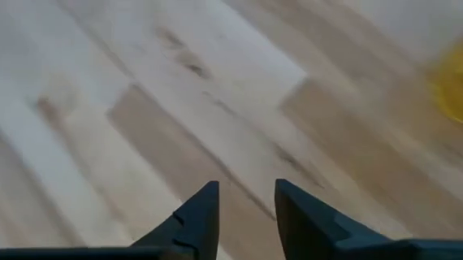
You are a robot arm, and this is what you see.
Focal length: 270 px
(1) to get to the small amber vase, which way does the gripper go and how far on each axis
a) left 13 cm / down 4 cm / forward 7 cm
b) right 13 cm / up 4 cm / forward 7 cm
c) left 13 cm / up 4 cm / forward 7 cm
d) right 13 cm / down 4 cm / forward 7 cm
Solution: b) right 13 cm / up 4 cm / forward 7 cm
